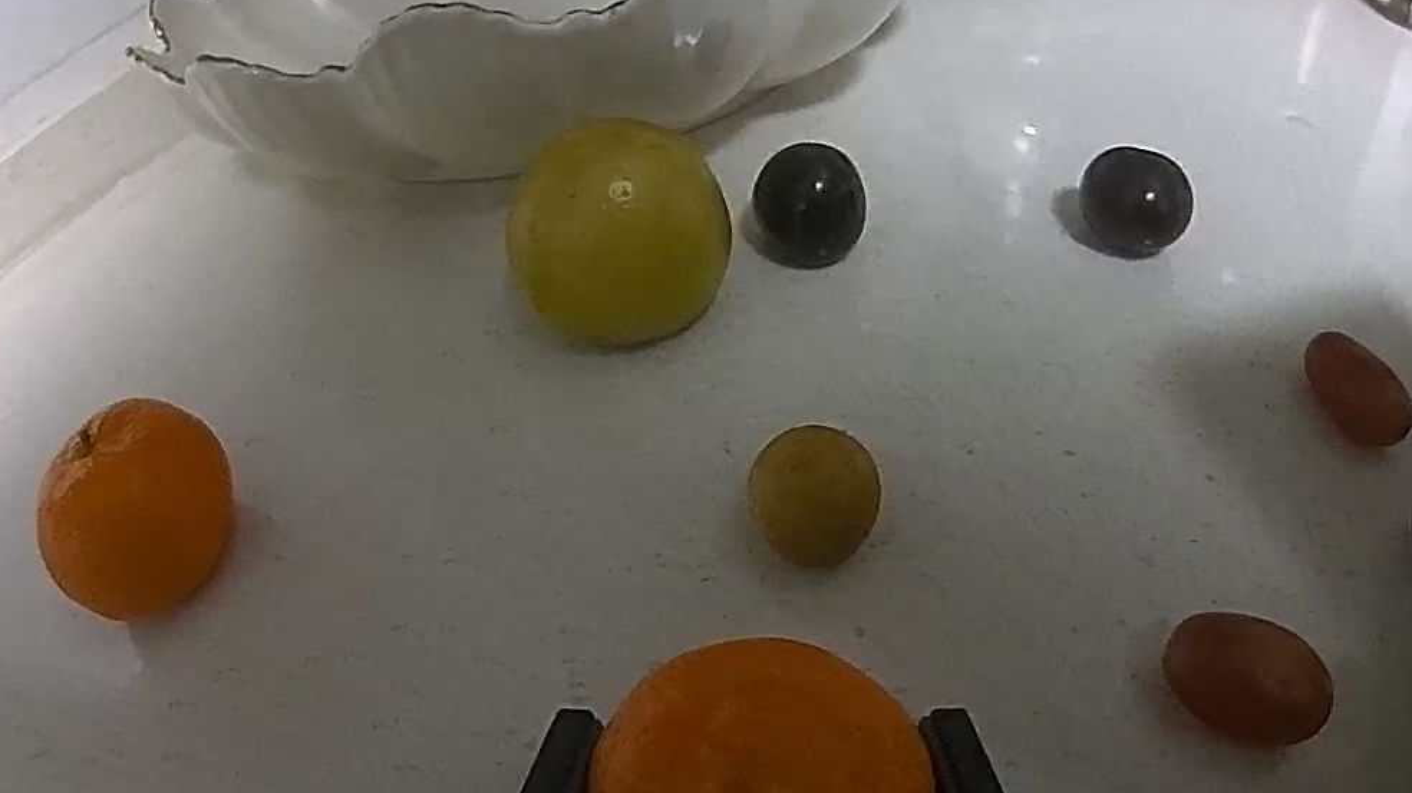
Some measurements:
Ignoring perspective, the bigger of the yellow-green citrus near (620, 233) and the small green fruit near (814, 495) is the yellow-green citrus.
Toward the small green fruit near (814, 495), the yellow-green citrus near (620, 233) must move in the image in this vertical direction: down.
